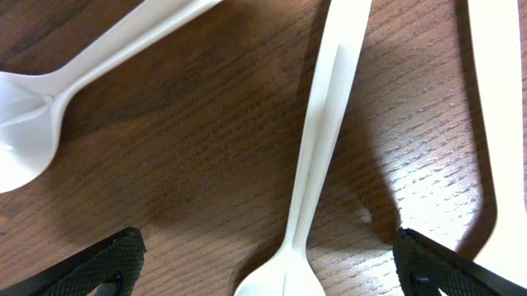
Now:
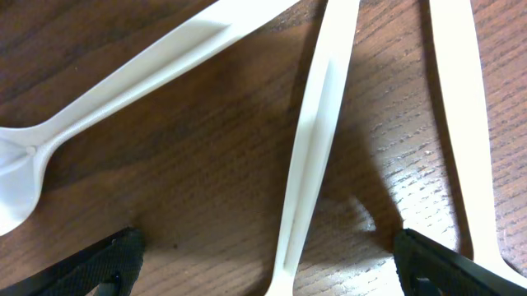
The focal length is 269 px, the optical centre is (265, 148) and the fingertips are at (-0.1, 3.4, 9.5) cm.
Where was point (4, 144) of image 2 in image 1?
[22, 91]
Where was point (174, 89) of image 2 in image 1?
[188, 33]
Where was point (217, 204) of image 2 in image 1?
[230, 157]
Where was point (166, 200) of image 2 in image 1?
[181, 151]
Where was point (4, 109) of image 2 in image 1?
[21, 57]
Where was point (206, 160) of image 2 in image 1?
[219, 111]
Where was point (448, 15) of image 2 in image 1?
out of view
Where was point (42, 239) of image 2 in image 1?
[61, 190]
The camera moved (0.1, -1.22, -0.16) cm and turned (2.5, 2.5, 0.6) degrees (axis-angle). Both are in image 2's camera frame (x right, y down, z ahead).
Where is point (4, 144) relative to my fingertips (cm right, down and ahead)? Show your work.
Same point in image 1: (22, 91)
Lens distortion: small
Corrected for the turn = (22, 91) rotated by (-2.5, -2.5, -0.6) degrees = (1, 104)
Shift in y = 104 − 144 = -40 px
Pixels from centre = 104 − 148 = -44 px
Depth = (focal length × move down − pixels from centre × move ahead) / shift = (269 × (-1.22) − (-44) × (-0.16)) / (-40) = (-328.18 − 7.04) / (-40) = -335.22 / (-40) = 8.4 cm
Right of the camera ≈ -8.3 cm
Down from the camera ≈ -0.1 cm
Offset = (right, down, depth) − fingertips = (-8.3, -0.1, 8.4) − (-0.1, 3.4, 9.5) = (-8.2, -3.5, -1.1) cm
Is that point where the fingertips would close? no
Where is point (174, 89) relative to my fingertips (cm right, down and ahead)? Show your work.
Same point in image 1: (188, 33)
Lens distortion: small
Corrected for the turn = (188, 33) rotated by (-2.5, -2.5, -0.6) degrees = (175, 46)
Shift in y = 46 − 89 = -43 px
Pixels from centre = 46 − 148 = -102 px
Depth = (focal length × move down − pixels from centre × move ahead) / shift = (269 × (-1.22) − (-102) × (-0.16)) / (-43) = (-328.18 − 16.32) / (-43) = -344.5 / (-43) = 8.0 cm
Right of the camera = (x − centre x) × depth / focal length = (174 − 265) × 8.0 / 269 = -2.7 cm
Down from the camera = (y − centre y) × depth / focal length = (89 − 148) × 8.0 / 269 = -1.8 cm
Offset = (right, down, depth) − fingertips = (-2.7, -1.8, 8.0) − (-0.1, 3.4, 9.5) = (-2.6, -5.2, -1.5) cm
Is that point where the fingertips would close? no
